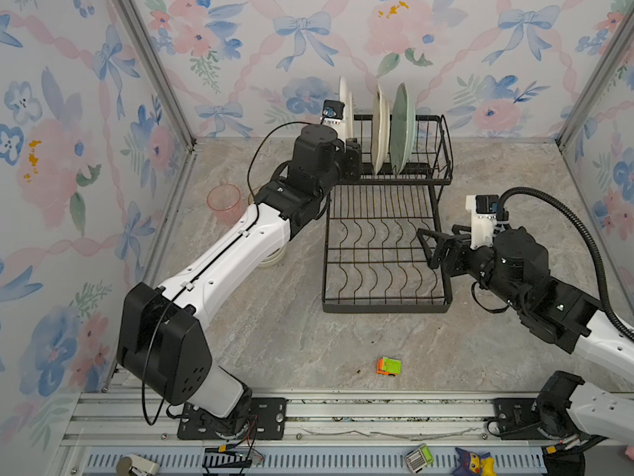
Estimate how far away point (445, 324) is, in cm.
87.4
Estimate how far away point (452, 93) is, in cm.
114.6
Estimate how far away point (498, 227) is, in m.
0.637
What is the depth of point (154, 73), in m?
1.032
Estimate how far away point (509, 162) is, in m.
1.185
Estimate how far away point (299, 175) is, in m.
0.602
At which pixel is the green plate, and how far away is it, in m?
(402, 151), 0.764 m
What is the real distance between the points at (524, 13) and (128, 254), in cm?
112.7
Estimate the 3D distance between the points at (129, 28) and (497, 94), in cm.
98.0
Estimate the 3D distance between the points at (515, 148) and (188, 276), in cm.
105.0
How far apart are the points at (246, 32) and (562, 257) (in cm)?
98.0
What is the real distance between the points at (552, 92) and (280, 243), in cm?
96.3
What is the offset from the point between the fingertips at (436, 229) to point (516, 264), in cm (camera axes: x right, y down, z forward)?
6.8, 2.3, -20.5
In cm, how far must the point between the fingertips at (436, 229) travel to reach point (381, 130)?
21.7
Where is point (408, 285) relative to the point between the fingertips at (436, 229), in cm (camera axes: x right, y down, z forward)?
-3.1, 15.3, 17.0
